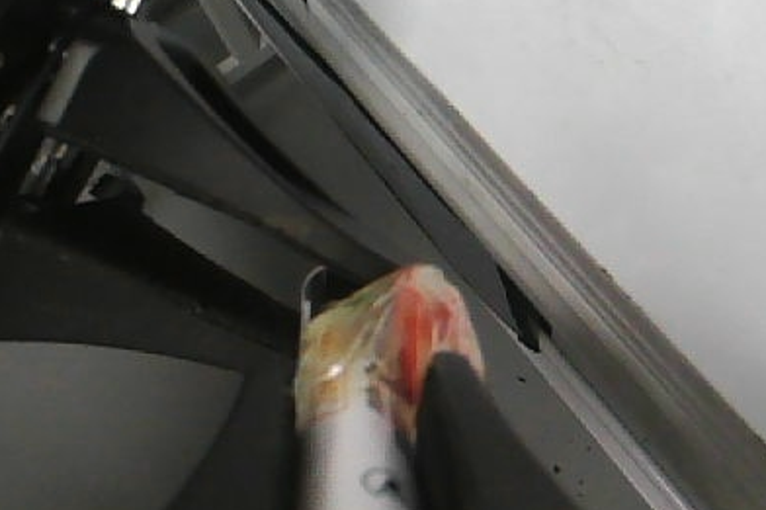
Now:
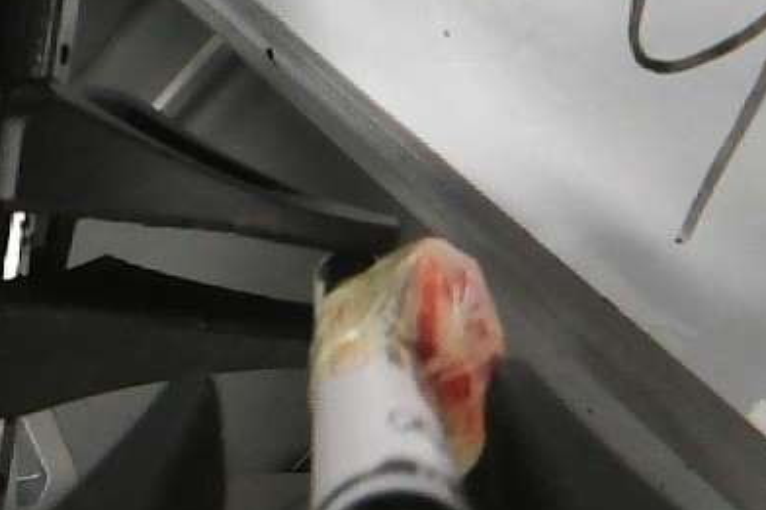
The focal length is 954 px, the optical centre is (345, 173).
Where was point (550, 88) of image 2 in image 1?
[591, 38]
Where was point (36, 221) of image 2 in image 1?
moved
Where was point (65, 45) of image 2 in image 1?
moved
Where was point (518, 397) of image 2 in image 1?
on the gripper
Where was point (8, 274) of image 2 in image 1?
moved
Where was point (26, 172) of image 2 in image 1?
moved
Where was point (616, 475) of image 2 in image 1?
on the gripper
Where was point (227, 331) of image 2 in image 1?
moved
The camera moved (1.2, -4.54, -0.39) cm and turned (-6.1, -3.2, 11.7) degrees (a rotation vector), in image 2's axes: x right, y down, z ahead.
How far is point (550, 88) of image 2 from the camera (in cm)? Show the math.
Match in image 1: (591, 38)
Lens distortion: small
Corrected for the turn = (591, 38) rotated by (6.1, 3.2, -11.7) degrees = (610, -125)
Disparity in y = -125 − 88 = -213 px
Pixels from centre = -125 − 173 = -298 px
Depth = (focal length × move down − pixels from centre × move ahead) ÷ disparity = (954 × (-4.54) − (-298) × (-0.39)) ÷ (-213) = (-4331.16 − 116.22) ÷ (-213) = -4447.38 ÷ (-213) = 20.9 cm
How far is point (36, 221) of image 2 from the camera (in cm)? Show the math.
Match in image 1: it moved, so can't triangulate
Depth ≈ 17.9 cm
